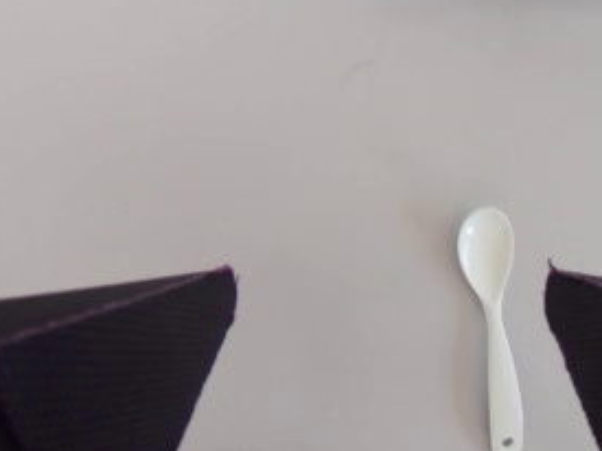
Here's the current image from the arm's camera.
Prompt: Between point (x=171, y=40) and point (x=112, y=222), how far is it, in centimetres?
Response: Around 9.7 centimetres.

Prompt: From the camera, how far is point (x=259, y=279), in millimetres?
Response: Around 235 millimetres.

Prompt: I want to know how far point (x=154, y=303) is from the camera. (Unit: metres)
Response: Around 0.081 metres.

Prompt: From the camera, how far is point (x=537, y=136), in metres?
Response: Around 0.224 metres.

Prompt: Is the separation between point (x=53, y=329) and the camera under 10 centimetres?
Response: Yes.

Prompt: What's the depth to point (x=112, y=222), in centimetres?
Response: Around 24.1 centimetres.

